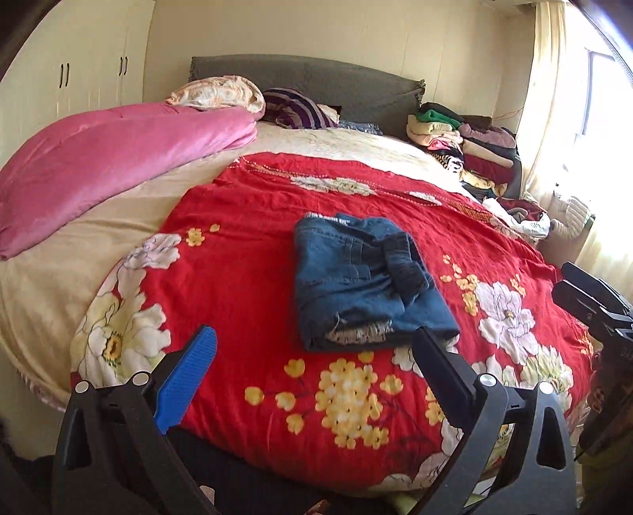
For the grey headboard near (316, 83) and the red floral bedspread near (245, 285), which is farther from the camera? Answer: the grey headboard
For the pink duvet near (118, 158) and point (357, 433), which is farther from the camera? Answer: the pink duvet near (118, 158)
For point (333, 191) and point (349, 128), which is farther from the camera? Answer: point (349, 128)
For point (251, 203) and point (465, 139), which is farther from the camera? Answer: point (465, 139)
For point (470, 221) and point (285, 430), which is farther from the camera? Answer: point (470, 221)
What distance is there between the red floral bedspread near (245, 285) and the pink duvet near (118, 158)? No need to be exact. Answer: roughly 50 centimetres
